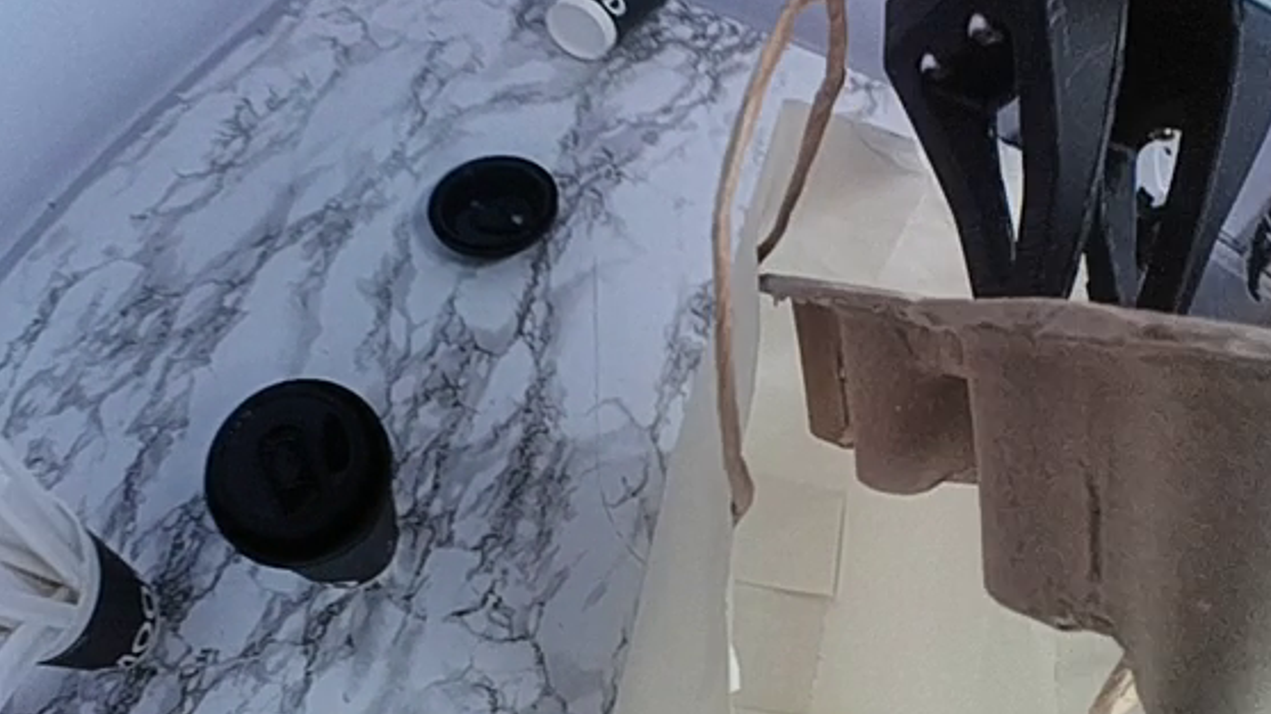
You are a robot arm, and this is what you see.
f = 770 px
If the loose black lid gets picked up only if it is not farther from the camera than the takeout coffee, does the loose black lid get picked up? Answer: no
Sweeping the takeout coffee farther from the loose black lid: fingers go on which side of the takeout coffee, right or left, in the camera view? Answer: right
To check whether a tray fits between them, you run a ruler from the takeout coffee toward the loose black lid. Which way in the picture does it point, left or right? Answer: right
